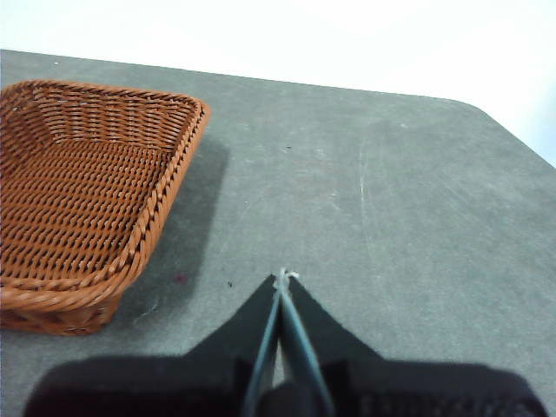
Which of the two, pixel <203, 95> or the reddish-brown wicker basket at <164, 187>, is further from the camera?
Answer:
That's pixel <203, 95>.
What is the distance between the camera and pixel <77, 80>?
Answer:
Approximately 57.9 cm.
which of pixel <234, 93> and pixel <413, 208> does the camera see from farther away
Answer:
Pixel <234, 93> is more distant.
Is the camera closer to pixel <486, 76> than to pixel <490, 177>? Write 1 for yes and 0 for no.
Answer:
0
